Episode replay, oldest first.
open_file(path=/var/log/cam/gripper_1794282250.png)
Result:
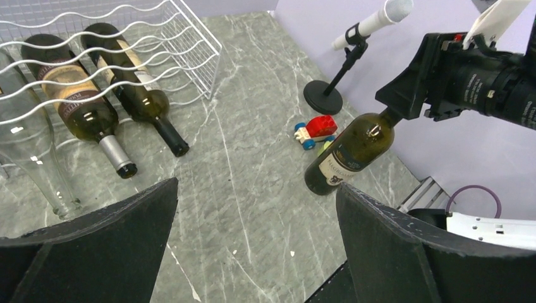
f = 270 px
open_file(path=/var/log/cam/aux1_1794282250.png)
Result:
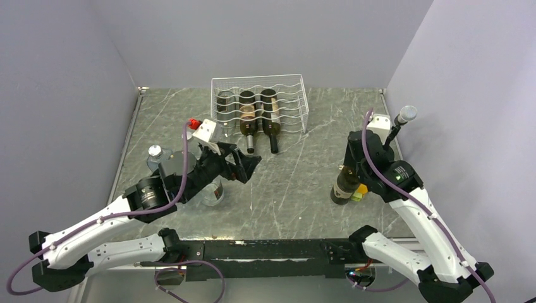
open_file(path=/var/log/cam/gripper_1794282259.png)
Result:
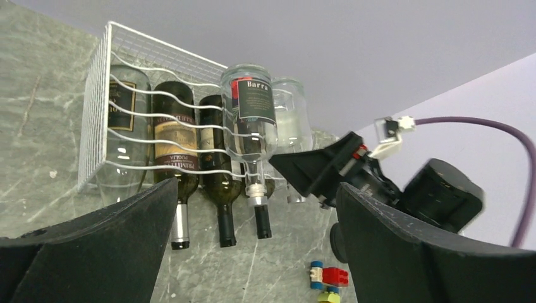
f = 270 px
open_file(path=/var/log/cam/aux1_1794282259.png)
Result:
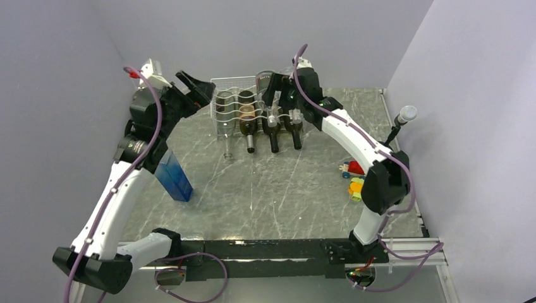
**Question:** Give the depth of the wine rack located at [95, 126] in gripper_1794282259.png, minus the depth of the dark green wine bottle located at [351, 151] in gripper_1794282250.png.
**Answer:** -12 cm.

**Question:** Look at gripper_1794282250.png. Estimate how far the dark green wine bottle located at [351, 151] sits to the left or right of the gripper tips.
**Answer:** Right 14 cm.

